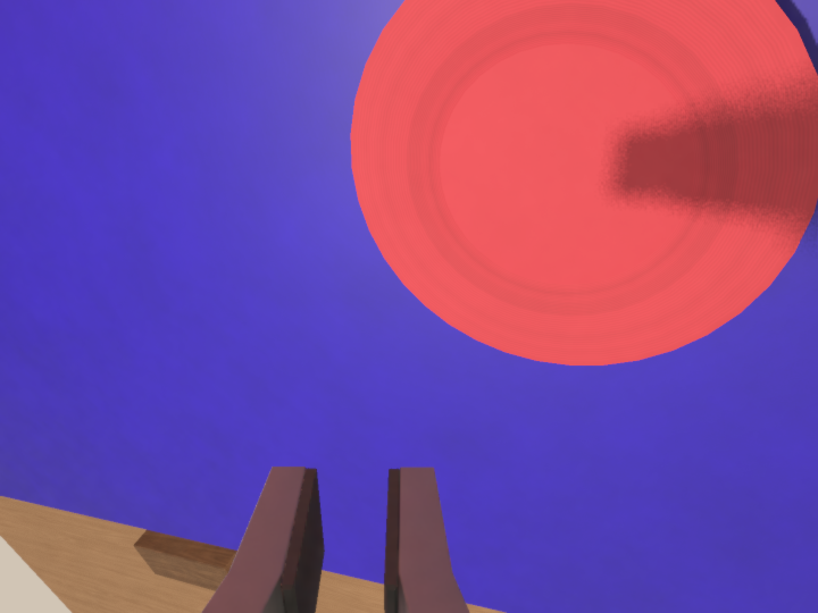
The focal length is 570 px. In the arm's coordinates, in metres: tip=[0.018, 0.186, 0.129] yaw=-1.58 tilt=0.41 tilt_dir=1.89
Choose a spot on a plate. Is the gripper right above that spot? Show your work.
Plate: at (586, 167)
Going straight down, the gripper lands at: (551, 158)
Error right in the picture ~ 0.017 m
Error up in the picture ~ -0.001 m
Picture right, in the arm's axes = (cos(yaw), sin(yaw)) = (cos(-1.58), sin(-1.58)) = (-0.009, -1.000)
Picture up, in the arm's axes = (-sin(yaw), cos(yaw)) = (1.000, -0.009)
Move = error right * picture right + error up * picture up = 0.017 * (-0.009, -1.000) + (-0.001) * (1.000, -0.009) = (-0.001, -0.017) m
Target = tip + move = (0.018, 0.186) + (-0.001, -0.017) = (0.017, 0.169) m
Distance to move = sqrt((-0.001)**2 + (-0.017)**2) = 0.017 m
Lined up (within 0.02 m)? 0.017 < 0.02, so yes
